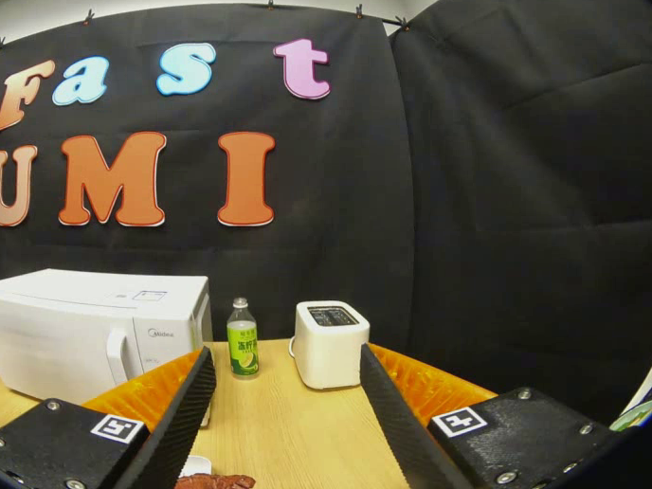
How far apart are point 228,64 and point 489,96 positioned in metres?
0.87

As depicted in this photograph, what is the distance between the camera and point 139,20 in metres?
0.68

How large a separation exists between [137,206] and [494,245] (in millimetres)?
1057

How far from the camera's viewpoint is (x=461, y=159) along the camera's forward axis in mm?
888

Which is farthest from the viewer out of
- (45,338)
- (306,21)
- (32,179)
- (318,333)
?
(306,21)

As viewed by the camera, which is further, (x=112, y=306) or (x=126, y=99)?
(x=126, y=99)

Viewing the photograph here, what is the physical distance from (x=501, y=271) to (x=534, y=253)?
0.402ft

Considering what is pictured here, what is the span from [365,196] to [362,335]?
610mm

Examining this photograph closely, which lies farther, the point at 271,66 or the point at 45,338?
the point at 271,66

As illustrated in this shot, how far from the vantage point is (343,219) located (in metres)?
1.01

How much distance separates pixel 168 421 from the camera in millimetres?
77

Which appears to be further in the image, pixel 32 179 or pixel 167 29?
pixel 167 29

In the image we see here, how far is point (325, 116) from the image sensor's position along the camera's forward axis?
3.159ft

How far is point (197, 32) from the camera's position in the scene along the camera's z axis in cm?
77.5

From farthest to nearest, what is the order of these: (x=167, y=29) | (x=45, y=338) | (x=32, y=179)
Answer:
(x=167, y=29) > (x=32, y=179) > (x=45, y=338)

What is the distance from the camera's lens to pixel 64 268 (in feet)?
2.33

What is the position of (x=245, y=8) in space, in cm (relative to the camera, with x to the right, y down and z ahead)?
(-27.8, -106.6, 82.6)

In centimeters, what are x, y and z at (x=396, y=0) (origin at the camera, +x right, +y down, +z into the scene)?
(46.6, -146.7, 110.4)

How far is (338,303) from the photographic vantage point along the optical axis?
70.5 centimetres

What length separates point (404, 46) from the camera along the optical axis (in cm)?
105.0

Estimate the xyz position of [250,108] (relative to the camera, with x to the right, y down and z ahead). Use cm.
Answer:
(-23.5, -50.0, 86.9)

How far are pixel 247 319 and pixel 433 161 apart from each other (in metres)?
0.85

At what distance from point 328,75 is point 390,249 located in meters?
0.76
